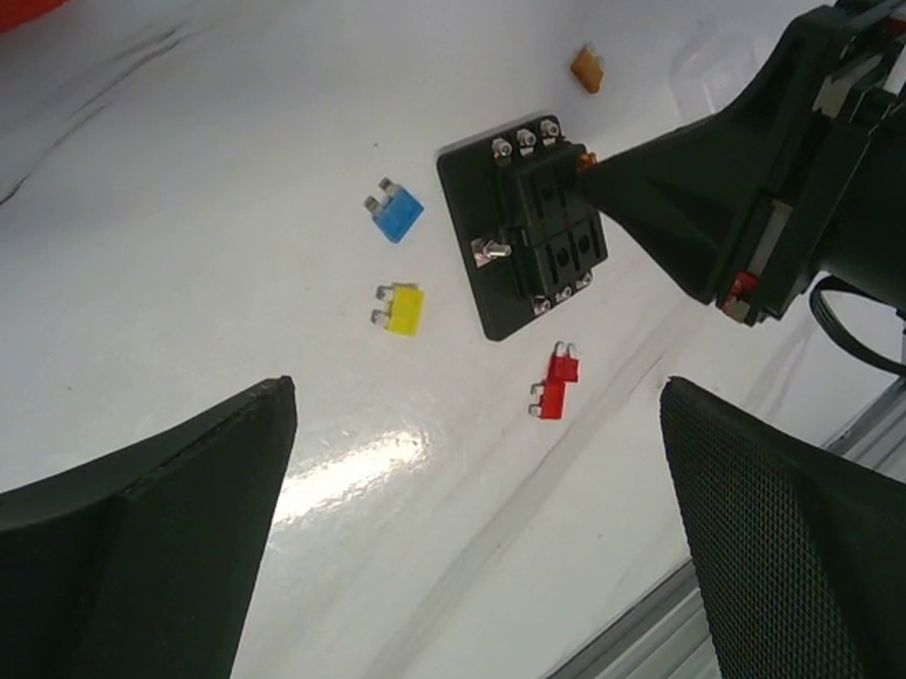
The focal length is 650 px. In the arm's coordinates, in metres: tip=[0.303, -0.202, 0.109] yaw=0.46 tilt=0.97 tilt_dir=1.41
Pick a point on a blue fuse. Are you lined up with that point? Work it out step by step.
Blue fuse: pixel (398, 212)
Where the gripper would land if lowered straight down: (270, 327)
Offset right in the picture: about 0.052 m
Offset up in the picture: about 0.039 m
Picture right, in the arm's axes = (cos(yaw), sin(yaw)) = (cos(0.46), sin(0.46)) = (0.896, 0.444)
Picture up, in the arm's axes = (-sin(yaw), cos(yaw)) = (-0.444, 0.896)
Move = offset right * picture right + offset up * picture up = 0.052 * (0.896, 0.444) + 0.039 * (-0.444, 0.896) = (0.029, 0.058) m
Goal = tip + move = (0.303, -0.202) + (0.029, 0.058) = (0.332, -0.144) m
Distance to move = sqrt(0.029^2 + 0.058^2) = 0.065 m
Lined up (within 0.02 m)? 0.065 >= 0.02, so no
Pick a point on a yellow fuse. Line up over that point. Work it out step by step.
Yellow fuse: pixel (401, 297)
Where the gripper would land if lowered straight down: (270, 327)
Offset right in the picture: about 0.053 m
Offset up in the picture: about 0.006 m
Picture right, in the arm's axes = (cos(yaw), sin(yaw)) = (cos(0.46), sin(0.46)) = (0.896, 0.444)
Picture up, in the arm's axes = (-sin(yaw), cos(yaw)) = (-0.444, 0.896)
Move = offset right * picture right + offset up * picture up = 0.053 * (0.896, 0.444) + 0.006 * (-0.444, 0.896) = (0.045, 0.029) m
Goal = tip + move = (0.303, -0.202) + (0.045, 0.029) = (0.348, -0.173) m
Distance to move = sqrt(0.045^2 + 0.029^2) = 0.054 m
Lined up to begin with (within 0.02 m)? 0.054 >= 0.02, so no
